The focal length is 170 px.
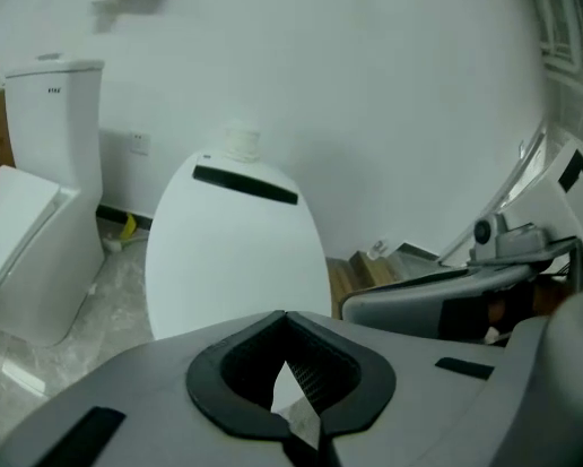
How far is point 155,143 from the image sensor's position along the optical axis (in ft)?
1.498

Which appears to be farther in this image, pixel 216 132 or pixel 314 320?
pixel 216 132

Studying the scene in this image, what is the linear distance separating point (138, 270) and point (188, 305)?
1.955ft

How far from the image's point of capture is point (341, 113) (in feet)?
1.733

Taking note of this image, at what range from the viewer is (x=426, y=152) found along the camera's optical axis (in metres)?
0.689

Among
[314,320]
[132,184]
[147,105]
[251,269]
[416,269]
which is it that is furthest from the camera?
[416,269]

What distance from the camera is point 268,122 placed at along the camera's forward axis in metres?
0.510

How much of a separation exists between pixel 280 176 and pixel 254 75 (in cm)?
34.0

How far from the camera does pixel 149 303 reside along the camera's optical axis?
18.5 cm

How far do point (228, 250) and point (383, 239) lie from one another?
1.060 metres

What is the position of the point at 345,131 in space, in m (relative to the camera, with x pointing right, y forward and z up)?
(0.207, 0.576, 0.383)

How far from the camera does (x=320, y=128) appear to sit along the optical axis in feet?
1.815

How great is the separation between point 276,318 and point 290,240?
1.009 feet

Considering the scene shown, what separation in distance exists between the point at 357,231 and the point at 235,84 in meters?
0.902

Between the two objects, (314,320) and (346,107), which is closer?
(314,320)

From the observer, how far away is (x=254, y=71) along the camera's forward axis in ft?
1.289

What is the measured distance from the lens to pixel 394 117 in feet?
1.825

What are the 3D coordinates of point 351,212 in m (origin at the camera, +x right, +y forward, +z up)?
(0.311, 0.852, 0.109)

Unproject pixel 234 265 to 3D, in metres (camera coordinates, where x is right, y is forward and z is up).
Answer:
(-0.103, 0.296, -0.058)

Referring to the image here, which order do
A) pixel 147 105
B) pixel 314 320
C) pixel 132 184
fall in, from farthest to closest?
pixel 132 184 → pixel 147 105 → pixel 314 320

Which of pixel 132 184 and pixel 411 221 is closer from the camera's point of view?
pixel 132 184

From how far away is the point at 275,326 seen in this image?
0.306 ft

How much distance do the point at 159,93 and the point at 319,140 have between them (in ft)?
1.885
